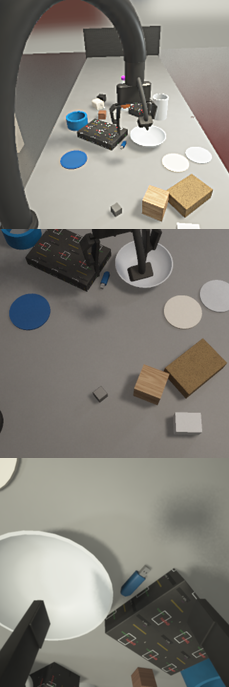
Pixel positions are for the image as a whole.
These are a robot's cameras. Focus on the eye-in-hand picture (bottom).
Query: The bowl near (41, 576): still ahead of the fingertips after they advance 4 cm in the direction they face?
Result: yes
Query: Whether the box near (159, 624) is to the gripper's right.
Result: yes
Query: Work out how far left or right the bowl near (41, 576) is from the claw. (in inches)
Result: Maybe 3.4 in left.
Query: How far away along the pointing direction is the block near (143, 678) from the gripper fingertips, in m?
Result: About 0.057 m.
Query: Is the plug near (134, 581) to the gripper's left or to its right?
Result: Right!
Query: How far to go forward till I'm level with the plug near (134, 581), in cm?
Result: Around 7.1 cm forward.
